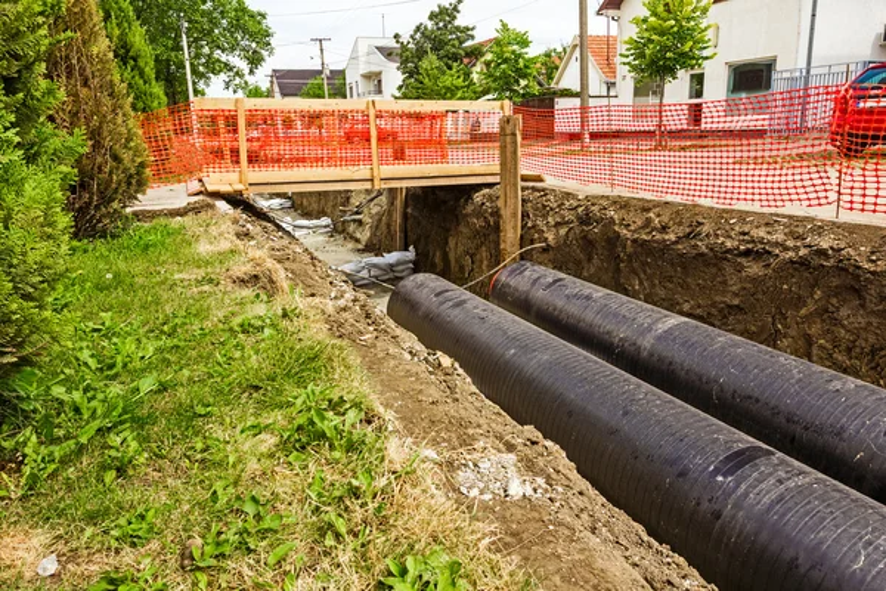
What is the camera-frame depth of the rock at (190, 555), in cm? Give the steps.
Edge pixels: (198, 538), (184, 569)
Physical size parallel to the image plane ≈ 10.7 cm
Size in the image = √((198 − 184)² + (569 − 538)²) = 34 px
Focal length ≈ 610 px
Distance = focal length × physical size / size in the image = 610 × 10.7 / 34 = 192.0 cm
